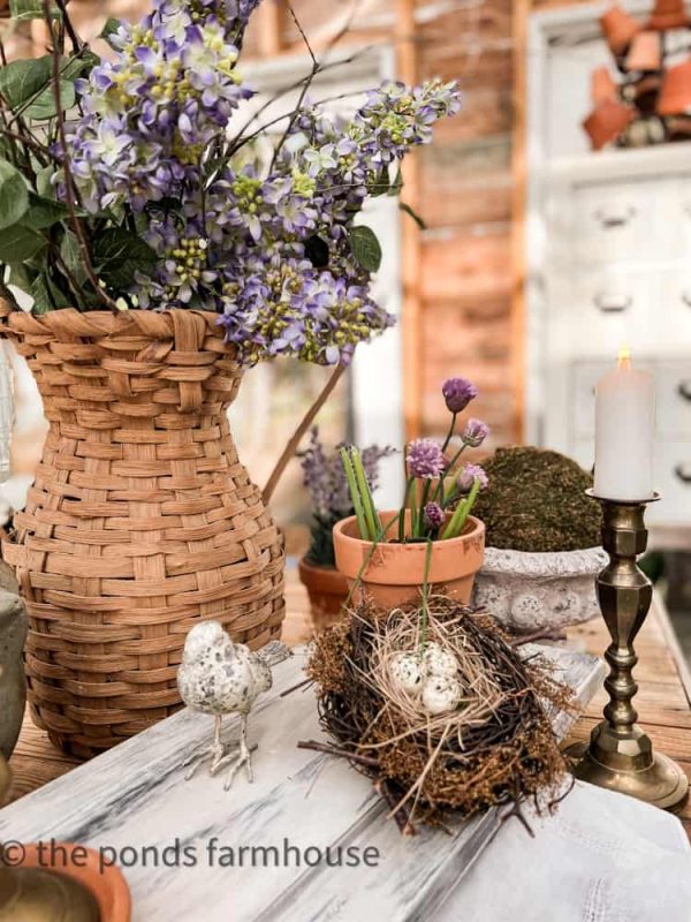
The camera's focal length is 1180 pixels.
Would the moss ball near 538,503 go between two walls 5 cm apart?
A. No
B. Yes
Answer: A
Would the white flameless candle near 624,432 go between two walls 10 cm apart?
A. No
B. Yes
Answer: B
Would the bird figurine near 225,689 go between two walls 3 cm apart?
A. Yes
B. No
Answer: B
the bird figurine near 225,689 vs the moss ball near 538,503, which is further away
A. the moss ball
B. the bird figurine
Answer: A
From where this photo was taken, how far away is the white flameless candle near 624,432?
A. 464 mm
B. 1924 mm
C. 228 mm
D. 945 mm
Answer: D
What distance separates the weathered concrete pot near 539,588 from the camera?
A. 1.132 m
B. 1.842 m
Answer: A
